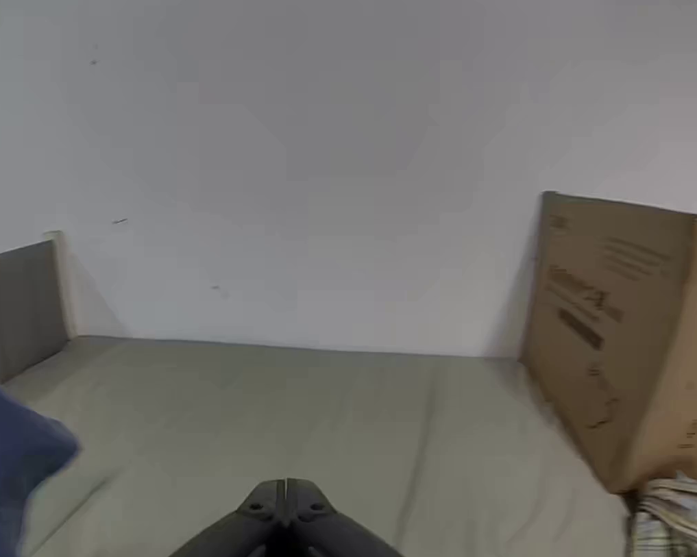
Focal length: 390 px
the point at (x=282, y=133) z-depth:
40 in
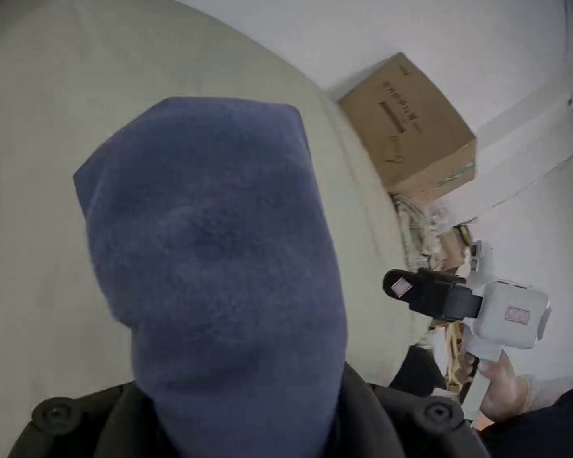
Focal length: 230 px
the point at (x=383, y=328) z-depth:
17 in
